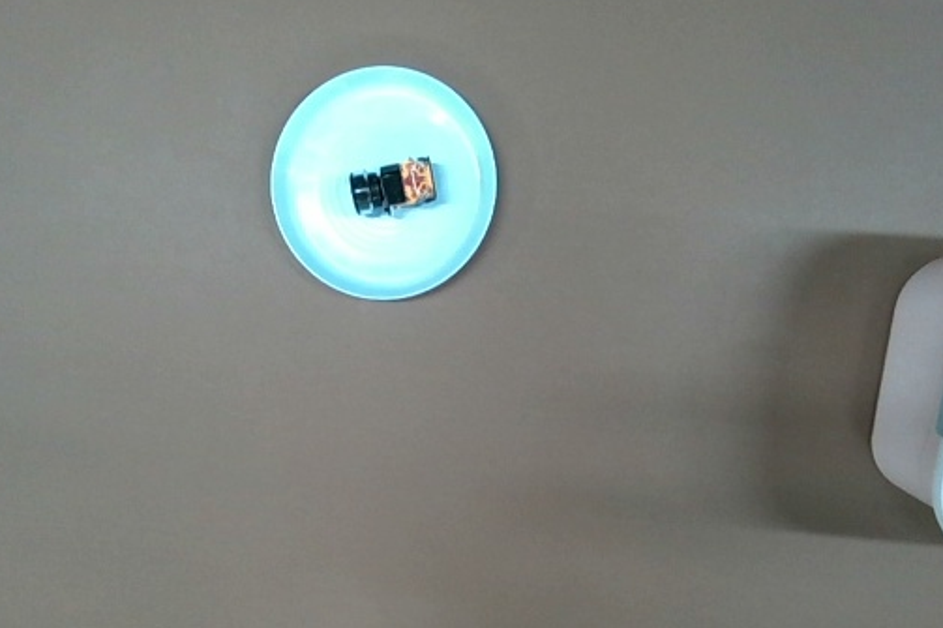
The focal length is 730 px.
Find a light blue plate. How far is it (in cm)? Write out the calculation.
Position in the image: (370, 119)
Endpoints: (383, 66), (383, 299)
Span in the image = 299 - 66 = 233 px
Physical span: about 18.6 cm
Depth = focal length * physical span / span in the image = 730 * 18.6 / 233 = 58.3 cm
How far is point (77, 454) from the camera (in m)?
0.659
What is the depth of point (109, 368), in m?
0.645
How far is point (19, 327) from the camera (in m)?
0.644
